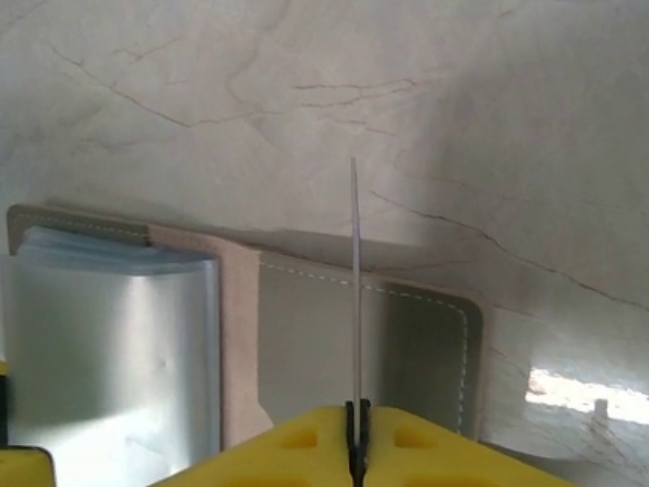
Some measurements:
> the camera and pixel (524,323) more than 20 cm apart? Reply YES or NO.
NO
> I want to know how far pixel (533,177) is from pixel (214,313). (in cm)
Approx. 9.1 cm
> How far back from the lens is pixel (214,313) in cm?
Approx. 16.7 cm
